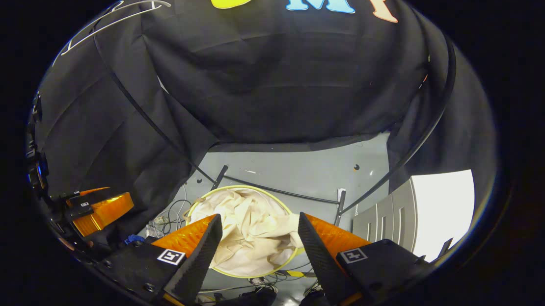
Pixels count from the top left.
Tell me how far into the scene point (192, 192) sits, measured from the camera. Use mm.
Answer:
1011 millimeters.
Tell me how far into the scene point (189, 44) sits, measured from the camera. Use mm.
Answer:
591 millimeters.
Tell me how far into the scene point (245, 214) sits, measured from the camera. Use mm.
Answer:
480 millimeters.
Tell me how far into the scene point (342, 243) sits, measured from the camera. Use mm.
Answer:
82 millimeters.
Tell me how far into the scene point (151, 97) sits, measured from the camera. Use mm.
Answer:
695 millimeters.
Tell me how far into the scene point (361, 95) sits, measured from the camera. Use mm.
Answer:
813 millimeters.
